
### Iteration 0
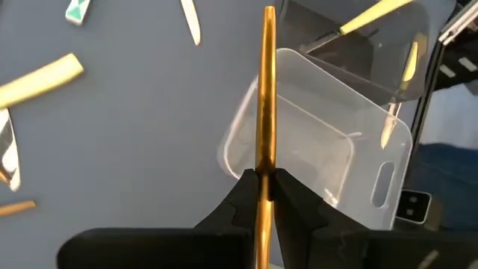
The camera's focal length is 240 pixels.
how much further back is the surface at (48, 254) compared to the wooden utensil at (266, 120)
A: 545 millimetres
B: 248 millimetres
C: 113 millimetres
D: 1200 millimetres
C
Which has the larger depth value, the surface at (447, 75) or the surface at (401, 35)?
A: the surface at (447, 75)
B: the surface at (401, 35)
A
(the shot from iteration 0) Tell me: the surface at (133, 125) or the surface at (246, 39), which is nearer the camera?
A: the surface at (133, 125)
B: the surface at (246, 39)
A
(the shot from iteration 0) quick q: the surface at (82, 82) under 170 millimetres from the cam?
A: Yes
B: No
B

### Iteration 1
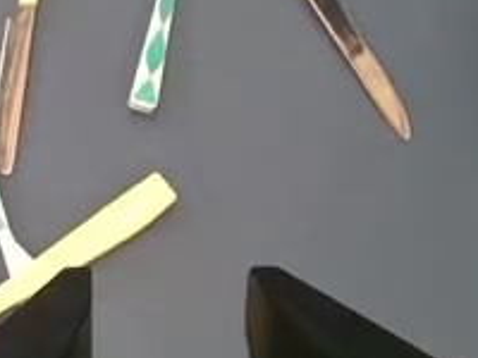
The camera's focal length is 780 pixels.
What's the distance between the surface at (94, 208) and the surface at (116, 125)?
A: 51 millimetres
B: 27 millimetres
A
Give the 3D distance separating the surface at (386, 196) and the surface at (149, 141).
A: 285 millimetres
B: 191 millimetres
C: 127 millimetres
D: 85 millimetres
C

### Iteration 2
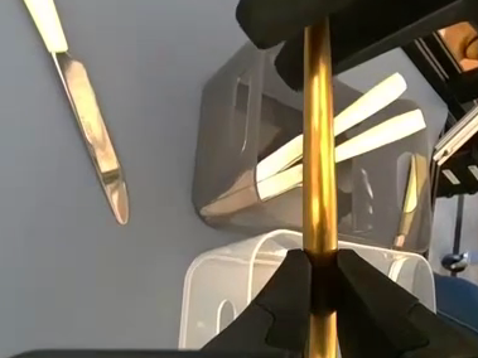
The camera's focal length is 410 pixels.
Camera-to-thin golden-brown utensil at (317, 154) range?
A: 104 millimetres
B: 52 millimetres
A
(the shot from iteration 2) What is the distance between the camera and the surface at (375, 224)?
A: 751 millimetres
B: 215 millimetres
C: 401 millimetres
C

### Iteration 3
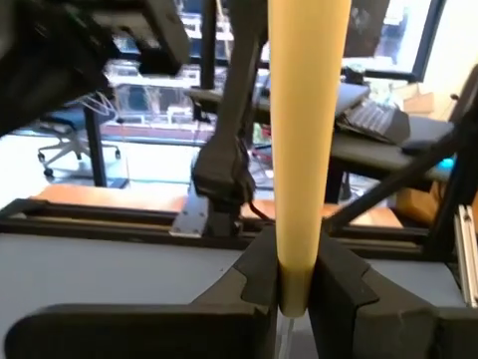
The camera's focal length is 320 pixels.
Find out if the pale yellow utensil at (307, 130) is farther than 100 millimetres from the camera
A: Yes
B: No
B
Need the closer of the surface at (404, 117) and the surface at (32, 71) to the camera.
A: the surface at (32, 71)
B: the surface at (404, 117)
A
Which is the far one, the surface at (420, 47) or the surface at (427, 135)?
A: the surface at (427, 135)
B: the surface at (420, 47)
B
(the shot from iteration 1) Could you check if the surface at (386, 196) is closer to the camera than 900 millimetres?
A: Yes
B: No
A
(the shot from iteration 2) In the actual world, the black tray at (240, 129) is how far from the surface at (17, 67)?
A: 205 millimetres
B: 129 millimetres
B

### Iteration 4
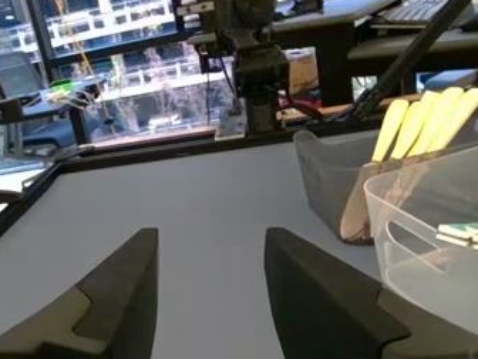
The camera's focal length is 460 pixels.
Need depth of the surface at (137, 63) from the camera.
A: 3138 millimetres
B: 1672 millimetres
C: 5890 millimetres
A
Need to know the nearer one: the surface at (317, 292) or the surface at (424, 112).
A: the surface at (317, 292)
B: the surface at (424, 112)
A
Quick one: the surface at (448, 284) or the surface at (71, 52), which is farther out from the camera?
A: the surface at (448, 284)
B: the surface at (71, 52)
B
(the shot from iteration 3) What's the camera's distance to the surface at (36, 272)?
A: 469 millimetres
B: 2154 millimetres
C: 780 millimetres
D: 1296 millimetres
A
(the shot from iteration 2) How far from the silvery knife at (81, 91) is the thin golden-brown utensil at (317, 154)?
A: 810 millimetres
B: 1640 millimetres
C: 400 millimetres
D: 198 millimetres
D
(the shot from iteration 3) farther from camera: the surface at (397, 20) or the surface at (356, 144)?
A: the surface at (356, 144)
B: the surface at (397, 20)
B
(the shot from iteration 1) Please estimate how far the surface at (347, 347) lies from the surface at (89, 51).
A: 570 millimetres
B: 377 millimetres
B
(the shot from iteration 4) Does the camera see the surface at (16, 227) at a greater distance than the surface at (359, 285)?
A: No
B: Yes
B
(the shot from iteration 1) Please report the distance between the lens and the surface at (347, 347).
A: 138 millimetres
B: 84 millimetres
B
